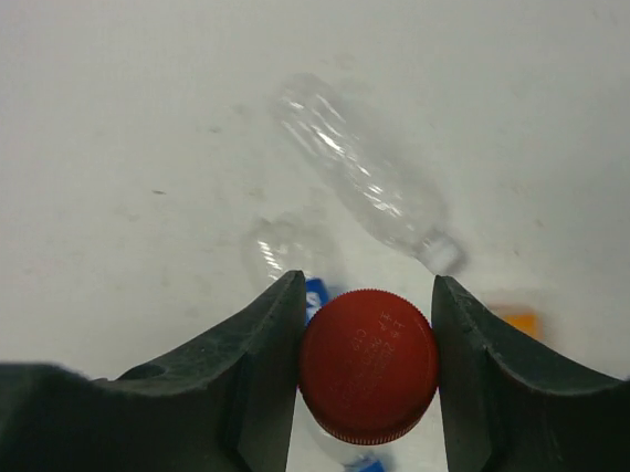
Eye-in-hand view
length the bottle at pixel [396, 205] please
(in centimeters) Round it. 22
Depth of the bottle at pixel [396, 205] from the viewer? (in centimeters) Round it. 44
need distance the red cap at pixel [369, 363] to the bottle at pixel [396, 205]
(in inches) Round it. 13
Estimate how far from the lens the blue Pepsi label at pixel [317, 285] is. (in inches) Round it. 16
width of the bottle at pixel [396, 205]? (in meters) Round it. 0.07
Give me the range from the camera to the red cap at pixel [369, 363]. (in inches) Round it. 5
